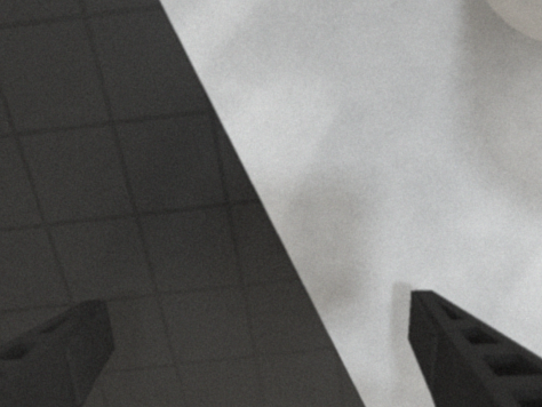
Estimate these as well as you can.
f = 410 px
Need the camera-distance difference: point 371,305 minus point 427,9. Measure in cm.
3.0 centimeters

Need the camera-distance difference: point 335,367 minus point 58,120. Measure in cm.
2.3 centimeters

Need the camera-distance difference: point 392,284 minus point 277,30. Measure in cm.
2.3 centimeters

How far is point 411,23 from me, looking through this camera (cm)?
9.9 centimeters

Taking depth into account, what's the distance between point 58,120 and point 392,284 (cm)?
10.5 centimeters

